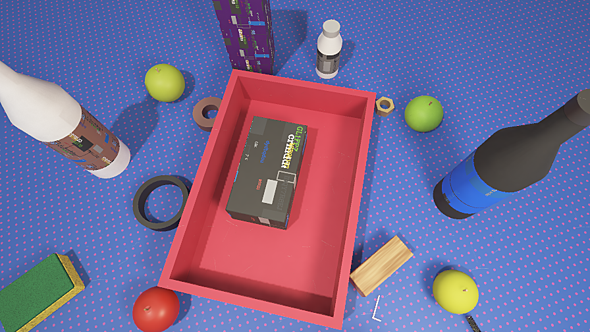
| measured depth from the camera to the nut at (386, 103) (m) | 0.651 |
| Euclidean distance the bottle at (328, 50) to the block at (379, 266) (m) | 0.383 |
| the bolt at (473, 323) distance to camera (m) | 0.498 |
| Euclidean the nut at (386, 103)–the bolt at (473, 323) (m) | 0.399 |
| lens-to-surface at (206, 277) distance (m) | 0.539 |
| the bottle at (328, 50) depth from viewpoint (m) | 0.608 |
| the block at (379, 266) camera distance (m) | 0.508 |
